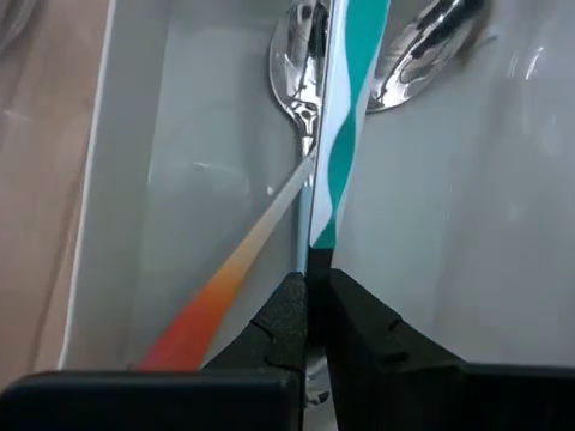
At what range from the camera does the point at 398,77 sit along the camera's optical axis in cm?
14.6

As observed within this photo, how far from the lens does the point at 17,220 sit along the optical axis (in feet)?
0.417

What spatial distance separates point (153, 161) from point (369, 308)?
0.302ft

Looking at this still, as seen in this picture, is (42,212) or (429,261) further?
(429,261)

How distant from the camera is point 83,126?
0.429 feet

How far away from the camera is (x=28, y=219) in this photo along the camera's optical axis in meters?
0.128

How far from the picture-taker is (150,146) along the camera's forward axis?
0.436 feet

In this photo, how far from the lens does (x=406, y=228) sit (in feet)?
0.501

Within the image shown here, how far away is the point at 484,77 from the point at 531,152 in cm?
3.6

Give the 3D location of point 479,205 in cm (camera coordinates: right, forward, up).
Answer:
(7.7, 15.7, 0.4)

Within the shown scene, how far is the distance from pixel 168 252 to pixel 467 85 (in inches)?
5.20

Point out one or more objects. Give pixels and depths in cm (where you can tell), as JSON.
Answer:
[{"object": "teal-and-white utensil handle", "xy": [345, 108], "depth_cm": 9.0}, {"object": "orange-tipped white handle", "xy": [228, 269]}]

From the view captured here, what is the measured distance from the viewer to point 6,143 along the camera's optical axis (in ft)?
0.413

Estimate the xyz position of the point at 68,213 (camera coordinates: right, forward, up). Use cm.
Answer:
(-7.5, 13.0, 0.1)

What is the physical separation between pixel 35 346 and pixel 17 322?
1.0 centimetres

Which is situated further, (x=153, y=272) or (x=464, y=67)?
(x=464, y=67)

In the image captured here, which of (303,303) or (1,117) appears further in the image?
(1,117)

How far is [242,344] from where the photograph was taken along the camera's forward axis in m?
0.066
